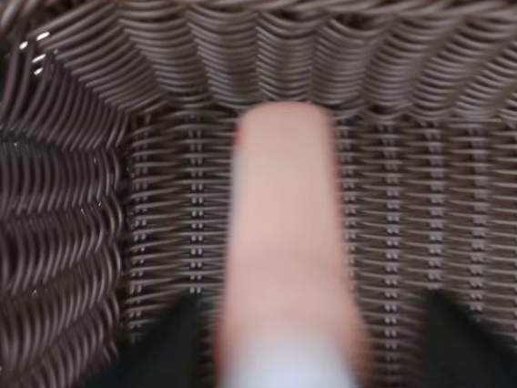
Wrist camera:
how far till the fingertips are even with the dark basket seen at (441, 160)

12.7 cm

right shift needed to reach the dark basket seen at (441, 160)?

yes

